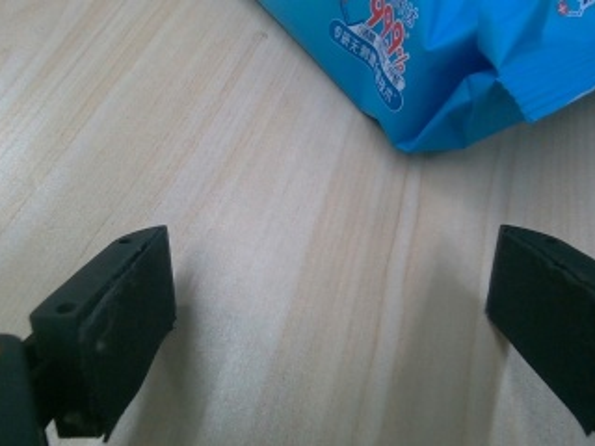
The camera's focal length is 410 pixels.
(1) How far apart are the spot at (x=175, y=177) and the spot at (x=527, y=186) in real space, point to point?
Solution: ~109 millimeters
(2) Find the real distance, not the image one, between the spot at (x=504, y=97) and the spot at (x=369, y=272).
Solution: ~56 millimeters
(3) Range to the spot at (x=341, y=244)?
Solution: ~114 millimeters
(4) Which one is more in the foreground, the spot at (x=504, y=97) or the spot at (x=527, y=186)?
Solution: the spot at (x=504, y=97)
(5) How much distance separates the camera from the spot at (x=175, y=177)?
Solution: ~124 millimeters
